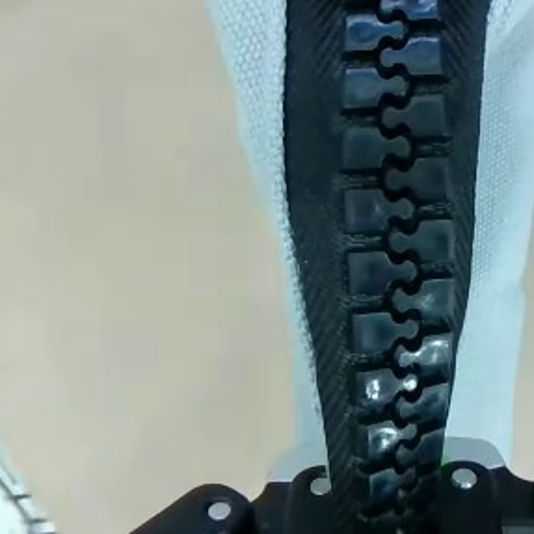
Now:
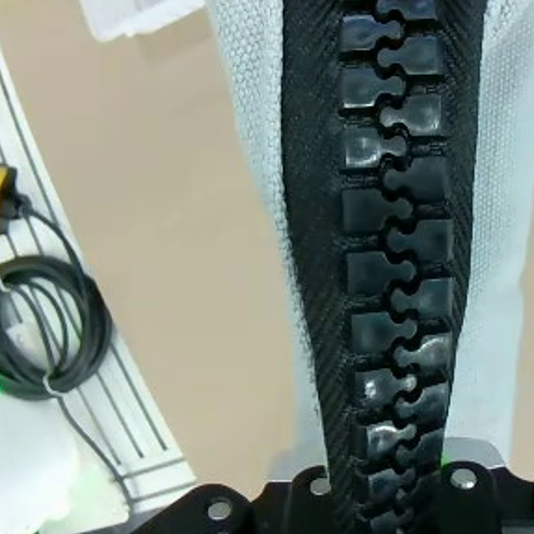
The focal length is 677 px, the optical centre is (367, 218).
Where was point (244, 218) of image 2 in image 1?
[83, 250]
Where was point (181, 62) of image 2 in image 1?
[1, 42]
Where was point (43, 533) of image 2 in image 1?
out of view
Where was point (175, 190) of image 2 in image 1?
[2, 209]
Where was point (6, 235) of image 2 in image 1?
out of view
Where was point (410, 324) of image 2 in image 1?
moved
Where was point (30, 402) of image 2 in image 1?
out of view
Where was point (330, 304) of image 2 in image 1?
on the gripper
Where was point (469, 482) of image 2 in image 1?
on the gripper
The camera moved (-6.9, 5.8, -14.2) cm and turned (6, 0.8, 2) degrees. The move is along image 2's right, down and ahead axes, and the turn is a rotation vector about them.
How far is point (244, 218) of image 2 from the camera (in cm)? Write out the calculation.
Same point in image 1: (83, 250)
Lens distortion: too large to triangulate
Depth ≈ 47.7 cm
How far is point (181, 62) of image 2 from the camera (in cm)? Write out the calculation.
Same point in image 1: (1, 42)
Lens distortion: too large to triangulate
Depth ≈ 46.2 cm
